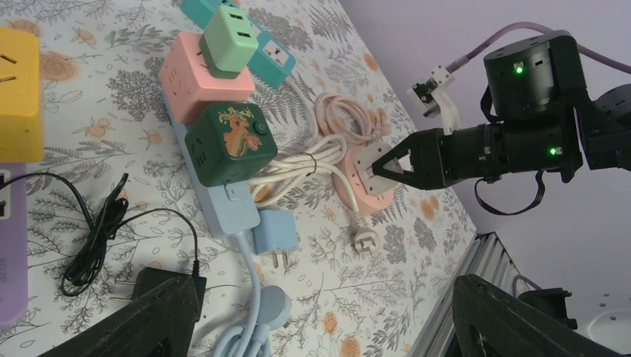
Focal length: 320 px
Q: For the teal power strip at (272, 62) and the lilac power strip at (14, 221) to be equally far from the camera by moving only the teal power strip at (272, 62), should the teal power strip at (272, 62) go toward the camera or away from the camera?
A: toward the camera
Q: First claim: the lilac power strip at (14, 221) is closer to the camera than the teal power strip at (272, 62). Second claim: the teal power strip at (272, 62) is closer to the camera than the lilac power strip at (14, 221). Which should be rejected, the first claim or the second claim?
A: the second claim
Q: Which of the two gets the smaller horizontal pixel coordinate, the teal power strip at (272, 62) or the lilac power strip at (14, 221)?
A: the lilac power strip
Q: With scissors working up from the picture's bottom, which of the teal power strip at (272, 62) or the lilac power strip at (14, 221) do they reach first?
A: the lilac power strip
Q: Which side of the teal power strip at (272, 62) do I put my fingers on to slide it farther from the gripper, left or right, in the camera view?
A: right
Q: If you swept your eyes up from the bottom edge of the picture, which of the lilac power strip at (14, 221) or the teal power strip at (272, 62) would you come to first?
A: the lilac power strip
